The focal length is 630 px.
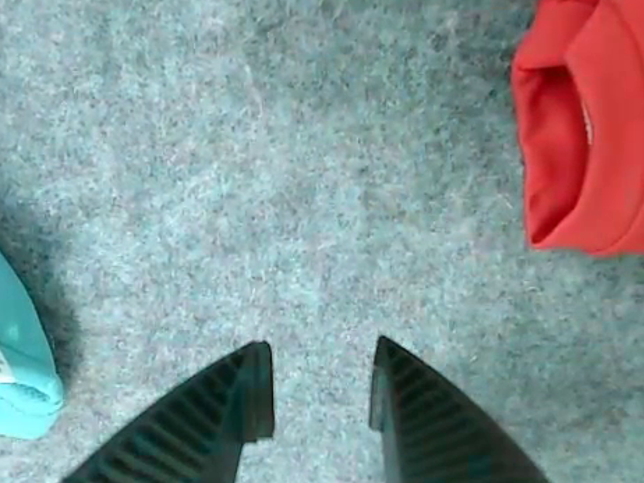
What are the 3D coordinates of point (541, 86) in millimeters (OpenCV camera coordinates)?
(56, -39, 163)

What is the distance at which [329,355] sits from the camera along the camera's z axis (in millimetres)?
199

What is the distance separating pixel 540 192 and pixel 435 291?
0.141 ft

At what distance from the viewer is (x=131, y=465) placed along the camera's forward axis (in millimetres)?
91

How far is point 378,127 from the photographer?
174 millimetres

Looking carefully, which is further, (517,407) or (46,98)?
(517,407)

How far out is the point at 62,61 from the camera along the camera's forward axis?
16.3 cm

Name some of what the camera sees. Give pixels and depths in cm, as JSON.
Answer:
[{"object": "grey felt bench", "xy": [216, 130], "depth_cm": 17.2}]

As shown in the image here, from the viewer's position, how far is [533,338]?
0.202 meters

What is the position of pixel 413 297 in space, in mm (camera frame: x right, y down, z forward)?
(28, 17, 194)

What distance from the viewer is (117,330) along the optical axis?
194mm

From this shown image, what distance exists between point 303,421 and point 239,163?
89 mm

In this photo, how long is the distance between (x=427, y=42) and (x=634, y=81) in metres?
0.051

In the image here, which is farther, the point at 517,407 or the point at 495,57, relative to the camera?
the point at 517,407

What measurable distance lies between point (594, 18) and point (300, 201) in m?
0.085

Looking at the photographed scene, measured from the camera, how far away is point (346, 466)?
0.707 feet

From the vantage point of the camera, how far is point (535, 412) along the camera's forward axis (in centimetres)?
21.2
